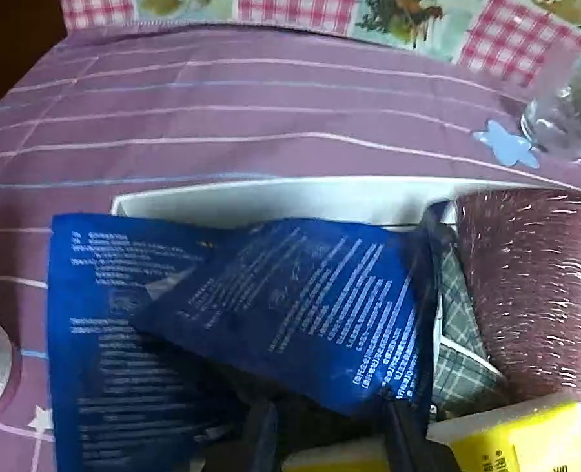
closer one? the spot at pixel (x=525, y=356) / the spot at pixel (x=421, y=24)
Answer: The spot at pixel (x=525, y=356).
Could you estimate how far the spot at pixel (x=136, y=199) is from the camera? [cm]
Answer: 19.0 centimeters.
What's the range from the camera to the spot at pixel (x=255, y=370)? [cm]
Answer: 12.3 centimeters.
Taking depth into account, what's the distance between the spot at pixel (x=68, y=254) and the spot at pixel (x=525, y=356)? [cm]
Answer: 19.2 centimeters.
